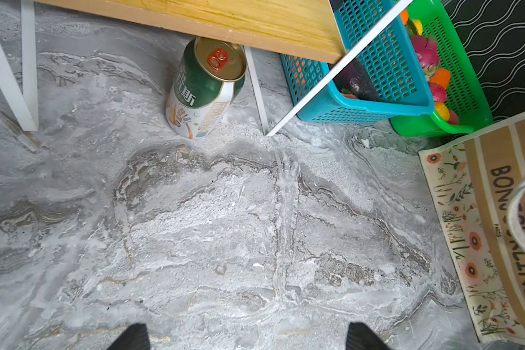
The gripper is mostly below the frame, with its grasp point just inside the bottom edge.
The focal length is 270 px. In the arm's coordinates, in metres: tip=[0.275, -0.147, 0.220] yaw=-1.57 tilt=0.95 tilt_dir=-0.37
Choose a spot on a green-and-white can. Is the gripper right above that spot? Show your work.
Green-and-white can: at (209, 79)
Where the gripper would land: (152, 319)
Error right in the image: about 0.010 m
Error up in the image: about 0.193 m
Image right, in the arm's axes = (cos(yaw), sin(yaw)) = (cos(-1.57), sin(-1.57)) = (0.001, -1.000)
Image up, in the arm's axes = (-sin(yaw), cos(yaw)) = (1.000, 0.001)
Move = error right * image right + error up * image up = 0.010 * (0.001, -1.000) + 0.193 * (1.000, 0.001) = (0.193, -0.010) m
Target = tip + move = (0.275, -0.147) + (0.193, -0.010) = (0.468, -0.157) m
Distance to move = sqrt(0.193^2 + (-0.010)^2) = 0.193 m
Lined up (within 0.02 m)? 0.193 >= 0.02, so no
